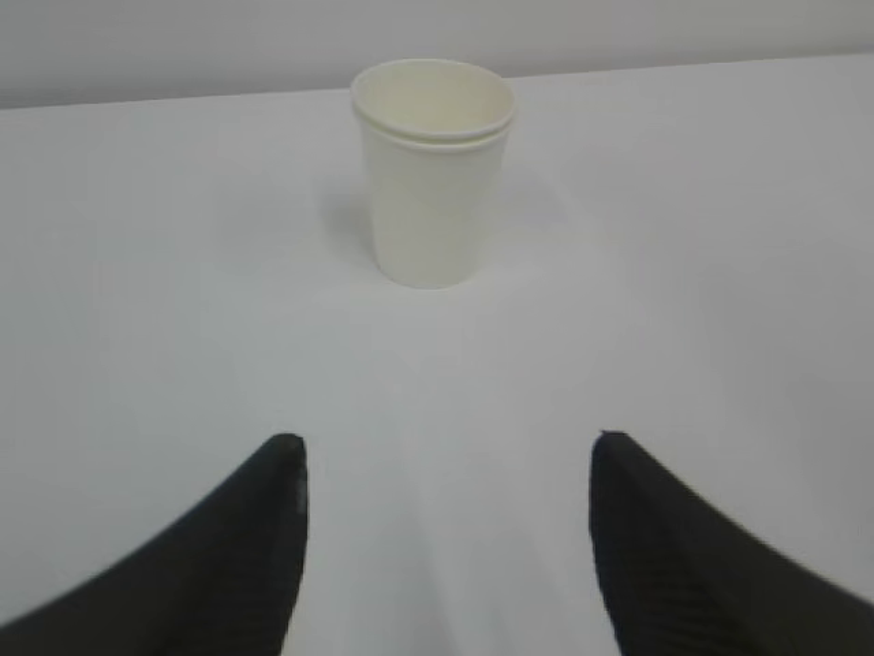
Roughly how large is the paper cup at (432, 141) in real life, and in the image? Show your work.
Real size ≈ 10.6 cm
Opposite edges: (432, 59), (432, 287)
Apparent size = 287 - 59 = 228 px
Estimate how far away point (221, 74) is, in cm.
48.1
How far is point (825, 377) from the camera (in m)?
0.29
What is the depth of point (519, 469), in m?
0.25
